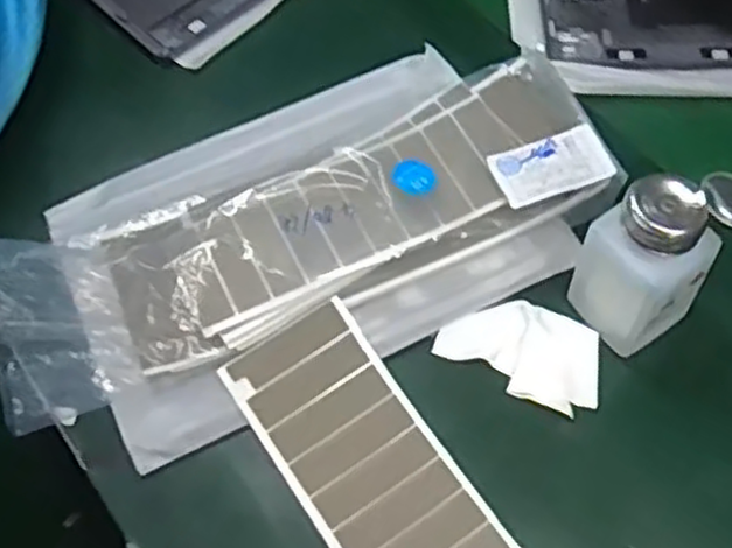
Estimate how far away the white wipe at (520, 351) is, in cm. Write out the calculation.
Endpoints: (436, 335), (598, 398)
Actual span ≈ 9.9 cm
Apparent span = sqrt((598 - 436)^2 + (398 - 335)^2) = 174 px
Focal length ≈ 850 px
Distance = focal length * actual span / apparent span = 850 * 9.9 / 174 = 48.4 cm
